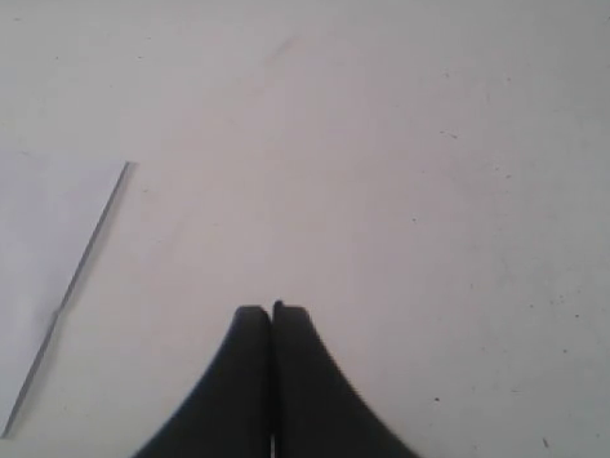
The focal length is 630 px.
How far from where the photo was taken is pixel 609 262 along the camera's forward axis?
286 mm

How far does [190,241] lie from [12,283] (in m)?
0.074

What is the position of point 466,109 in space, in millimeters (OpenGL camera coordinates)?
(91, 68, -364)

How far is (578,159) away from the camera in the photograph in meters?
0.337

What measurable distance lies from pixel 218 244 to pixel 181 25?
0.206m

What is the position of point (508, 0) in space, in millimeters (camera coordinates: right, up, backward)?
(148, 167, -467)

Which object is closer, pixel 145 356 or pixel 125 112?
pixel 145 356

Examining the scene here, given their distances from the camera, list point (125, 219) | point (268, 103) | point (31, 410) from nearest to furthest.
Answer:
point (31, 410), point (125, 219), point (268, 103)

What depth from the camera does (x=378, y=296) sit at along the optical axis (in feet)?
0.864

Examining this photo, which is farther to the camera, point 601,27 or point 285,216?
point 601,27

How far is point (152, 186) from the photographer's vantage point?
301 millimetres

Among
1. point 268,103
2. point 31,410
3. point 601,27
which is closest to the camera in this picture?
point 31,410

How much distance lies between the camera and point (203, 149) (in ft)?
1.064

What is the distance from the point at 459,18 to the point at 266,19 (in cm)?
13.5

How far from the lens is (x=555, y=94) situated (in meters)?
0.379

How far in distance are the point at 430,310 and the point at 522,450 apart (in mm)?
60

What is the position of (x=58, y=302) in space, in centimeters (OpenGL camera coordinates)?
(-9.8, -2.9, -25.0)

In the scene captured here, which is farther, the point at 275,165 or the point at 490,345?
the point at 275,165

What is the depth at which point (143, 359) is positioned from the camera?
0.236 m

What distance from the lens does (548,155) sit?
337 mm

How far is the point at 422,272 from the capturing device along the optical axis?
0.274 metres

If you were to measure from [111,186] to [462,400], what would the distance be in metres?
0.180

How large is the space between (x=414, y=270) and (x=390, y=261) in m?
0.011
